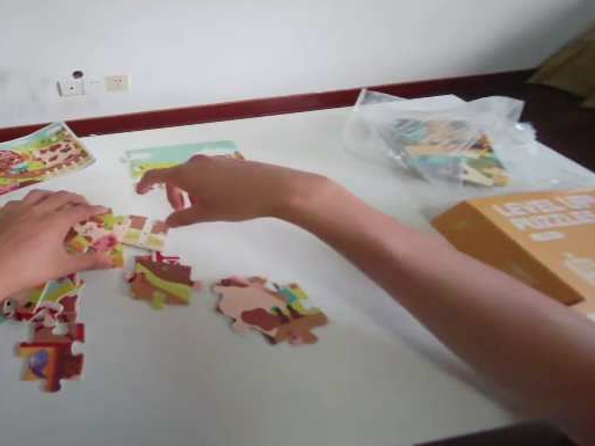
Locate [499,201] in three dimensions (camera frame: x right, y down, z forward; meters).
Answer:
(0.181, -0.037, 0.480)

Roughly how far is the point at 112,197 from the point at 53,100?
1.020 m

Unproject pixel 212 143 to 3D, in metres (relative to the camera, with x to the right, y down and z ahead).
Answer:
(-0.102, -0.140, 0.505)

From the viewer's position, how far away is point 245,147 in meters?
0.524

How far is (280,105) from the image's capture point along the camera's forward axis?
1.652 metres

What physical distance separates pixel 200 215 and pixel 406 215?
0.878ft

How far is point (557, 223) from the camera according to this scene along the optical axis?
0.478 metres

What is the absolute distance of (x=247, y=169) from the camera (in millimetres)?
298

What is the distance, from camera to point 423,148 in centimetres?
56.8

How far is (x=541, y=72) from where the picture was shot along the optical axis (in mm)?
2101

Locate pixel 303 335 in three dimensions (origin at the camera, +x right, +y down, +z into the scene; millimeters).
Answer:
(-2, 123, 384)

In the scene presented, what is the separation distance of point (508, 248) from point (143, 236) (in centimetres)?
32.9

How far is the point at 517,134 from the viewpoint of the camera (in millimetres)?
603

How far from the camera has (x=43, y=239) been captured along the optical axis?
275mm

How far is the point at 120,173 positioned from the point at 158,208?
0.084 m

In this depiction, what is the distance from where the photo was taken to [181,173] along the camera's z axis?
314 millimetres

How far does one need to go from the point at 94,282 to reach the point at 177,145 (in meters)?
0.269

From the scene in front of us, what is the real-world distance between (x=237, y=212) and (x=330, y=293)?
157 mm
